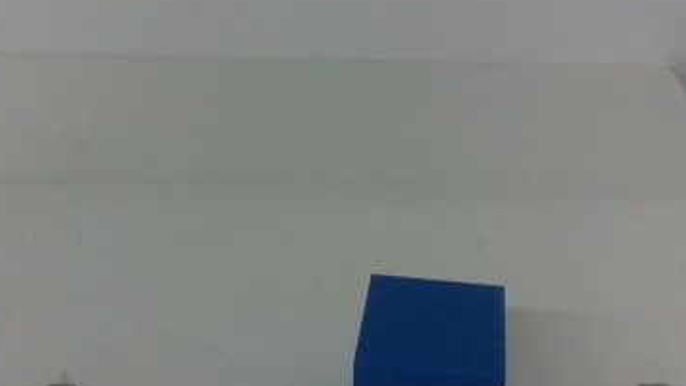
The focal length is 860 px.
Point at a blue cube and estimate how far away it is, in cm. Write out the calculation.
Position in the image: (430, 347)
Edge pixels: (353, 369), (504, 384)
Apparent size = sqrt((504 - 353)^2 + (384 - 369)^2) = 152 px
Physical size ≈ 4.8 cm
Depth = focal length * physical size / apparent size = 860 * 4.8 / 152 = 27.2 cm
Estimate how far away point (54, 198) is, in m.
0.467
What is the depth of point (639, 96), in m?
0.586
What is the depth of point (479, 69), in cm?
61.9
